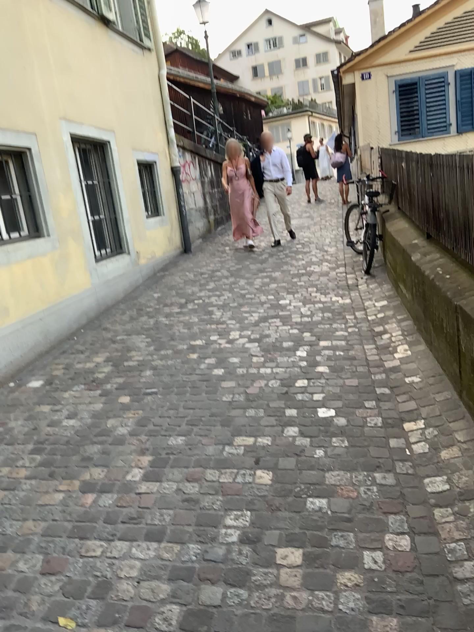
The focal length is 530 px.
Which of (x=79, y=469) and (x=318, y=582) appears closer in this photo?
(x=318, y=582)

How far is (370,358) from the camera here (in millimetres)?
3625

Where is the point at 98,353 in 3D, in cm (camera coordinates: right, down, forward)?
(-114, 32, 431)

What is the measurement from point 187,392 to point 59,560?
4.85 ft

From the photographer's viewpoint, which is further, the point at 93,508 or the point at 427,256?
the point at 427,256

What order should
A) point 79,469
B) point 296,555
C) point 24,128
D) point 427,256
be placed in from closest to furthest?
1. point 296,555
2. point 79,469
3. point 427,256
4. point 24,128

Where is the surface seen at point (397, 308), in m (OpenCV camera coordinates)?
(1.37, -0.05, 4.52)

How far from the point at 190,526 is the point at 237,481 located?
1.13 ft

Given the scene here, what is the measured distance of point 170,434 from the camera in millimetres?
2934

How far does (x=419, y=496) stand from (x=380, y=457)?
12.7 inches

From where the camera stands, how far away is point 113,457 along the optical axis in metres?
2.76

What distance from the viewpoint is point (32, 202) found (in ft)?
15.9

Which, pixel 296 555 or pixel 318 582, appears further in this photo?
pixel 296 555

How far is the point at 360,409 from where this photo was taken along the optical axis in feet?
9.78

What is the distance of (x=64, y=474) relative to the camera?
2.65 meters

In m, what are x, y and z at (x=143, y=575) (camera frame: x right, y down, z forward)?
(-0.35, 0.97, 1.96)

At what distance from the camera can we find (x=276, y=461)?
259 centimetres

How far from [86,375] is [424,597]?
277 centimetres

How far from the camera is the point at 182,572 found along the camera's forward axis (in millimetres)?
1951

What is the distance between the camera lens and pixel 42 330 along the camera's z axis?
441 centimetres

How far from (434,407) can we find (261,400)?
99 centimetres

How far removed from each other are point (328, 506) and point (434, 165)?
2.25 metres

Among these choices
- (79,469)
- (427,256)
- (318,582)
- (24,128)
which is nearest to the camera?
(318,582)
